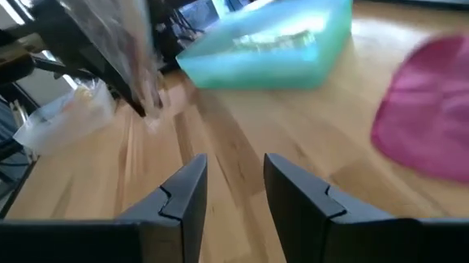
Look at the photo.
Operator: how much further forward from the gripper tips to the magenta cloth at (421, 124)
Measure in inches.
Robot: 4.8
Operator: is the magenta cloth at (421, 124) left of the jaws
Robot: No.
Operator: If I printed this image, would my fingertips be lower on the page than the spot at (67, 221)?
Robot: No.
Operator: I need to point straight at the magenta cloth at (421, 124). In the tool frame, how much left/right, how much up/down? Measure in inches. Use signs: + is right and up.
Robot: (6.9, -1.3)
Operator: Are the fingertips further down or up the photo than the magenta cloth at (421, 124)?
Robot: Down.
